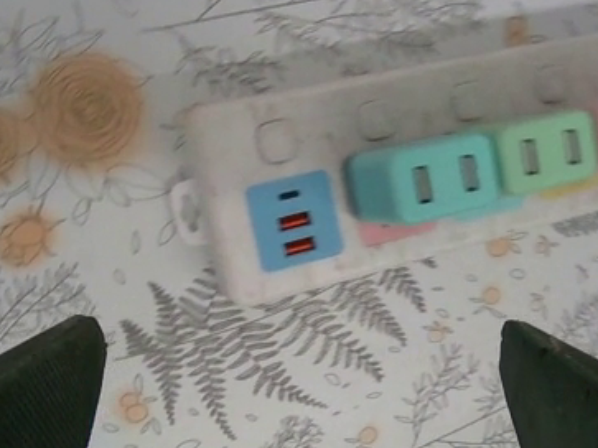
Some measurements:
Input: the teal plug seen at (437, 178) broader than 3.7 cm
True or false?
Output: false
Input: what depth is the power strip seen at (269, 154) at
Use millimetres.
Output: 244
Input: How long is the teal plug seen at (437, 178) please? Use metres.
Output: 0.053
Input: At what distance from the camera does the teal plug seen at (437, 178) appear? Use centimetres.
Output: 21.6
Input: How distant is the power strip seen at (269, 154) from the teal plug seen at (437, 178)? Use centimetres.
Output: 6.5
